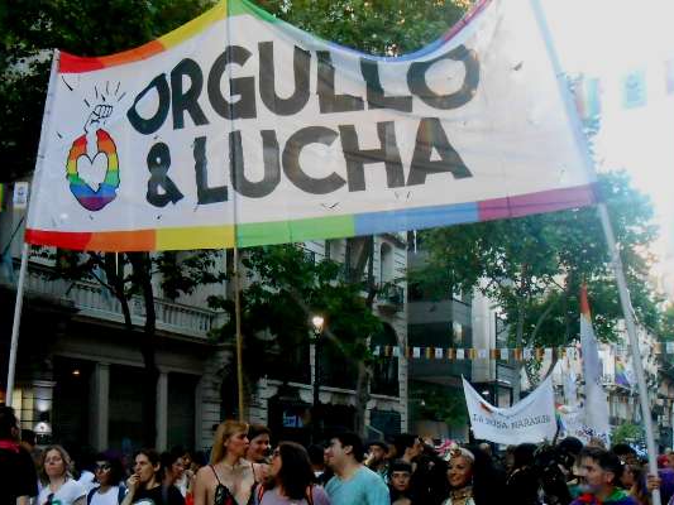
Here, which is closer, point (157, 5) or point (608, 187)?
point (157, 5)

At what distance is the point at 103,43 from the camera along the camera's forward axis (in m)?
19.7

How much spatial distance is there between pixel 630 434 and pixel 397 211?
52394 millimetres

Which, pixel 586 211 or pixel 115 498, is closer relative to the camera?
pixel 115 498

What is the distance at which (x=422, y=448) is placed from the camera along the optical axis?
12.0m

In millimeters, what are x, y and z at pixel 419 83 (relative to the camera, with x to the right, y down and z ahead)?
(671, -1379, 9107)

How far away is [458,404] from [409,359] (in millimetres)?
3391

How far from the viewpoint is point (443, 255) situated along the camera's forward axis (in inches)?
1529

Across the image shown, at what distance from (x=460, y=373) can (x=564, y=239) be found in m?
14.9

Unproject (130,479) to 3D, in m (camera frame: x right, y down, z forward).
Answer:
(-1.75, 1.92, 9.45)

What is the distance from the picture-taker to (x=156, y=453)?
31.2ft

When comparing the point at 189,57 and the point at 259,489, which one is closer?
the point at 259,489

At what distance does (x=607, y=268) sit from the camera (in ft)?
130

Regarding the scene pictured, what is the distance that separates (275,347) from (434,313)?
19404 millimetres

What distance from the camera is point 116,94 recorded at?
10336 millimetres

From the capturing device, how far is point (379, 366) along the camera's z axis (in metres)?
44.7

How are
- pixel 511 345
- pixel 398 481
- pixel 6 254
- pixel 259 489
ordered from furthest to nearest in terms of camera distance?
pixel 511 345 → pixel 6 254 → pixel 398 481 → pixel 259 489

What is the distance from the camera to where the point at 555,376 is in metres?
67.6

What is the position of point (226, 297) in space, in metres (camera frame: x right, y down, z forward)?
(-3.26, 1.33, 33.11)

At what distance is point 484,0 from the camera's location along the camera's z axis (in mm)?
8847

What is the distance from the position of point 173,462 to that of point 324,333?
1617 centimetres

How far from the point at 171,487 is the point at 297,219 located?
2739mm

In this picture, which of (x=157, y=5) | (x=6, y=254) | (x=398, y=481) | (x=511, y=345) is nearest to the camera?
(x=398, y=481)
